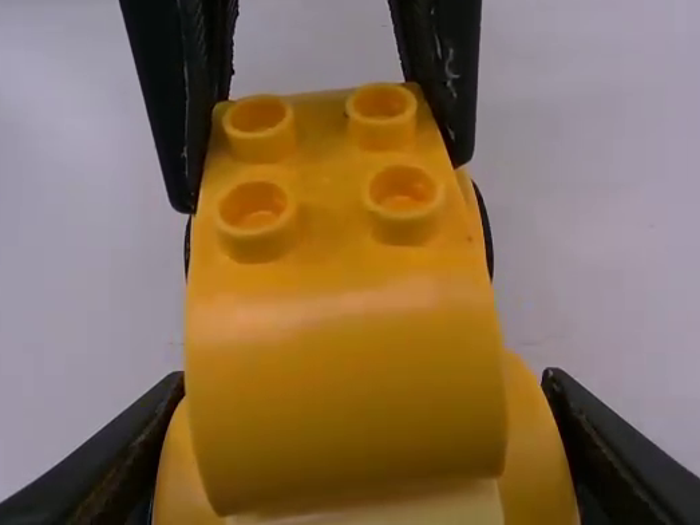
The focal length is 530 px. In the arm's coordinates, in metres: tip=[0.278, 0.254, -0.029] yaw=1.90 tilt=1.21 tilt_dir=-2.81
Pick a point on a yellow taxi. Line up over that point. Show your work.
Yellow taxi: pixel (345, 378)
Going straight down, the gripper lands at: (370, 402)
Error right in the picture ≈ -0.002 m
Error up in the picture ≈ -0.014 m (measured parallel to the ground, though from here the point appears above the landing spot)
Picture right, in the arm's axes = (cos(yaw), sin(yaw)) = (cos(1.90), sin(1.90)) = (-0.323, 0.946)
Picture up, in the arm's axes = (-sin(yaw), cos(yaw)) = (-0.946, -0.323)
Move = error right × picture right + error up × picture up = -0.002 × (-0.323, 0.946) + (-0.014) × (-0.946, -0.323) = (0.014, 0.003) m
New position = tip + move = (0.278, 0.254) + (0.014, 0.003) = (0.292, 0.257) m
Length of the move = √(0.014² + 0.003²) = 0.014 m
Lined up to begin with (within 0.02 m)? 0.014 < 0.02, so yes
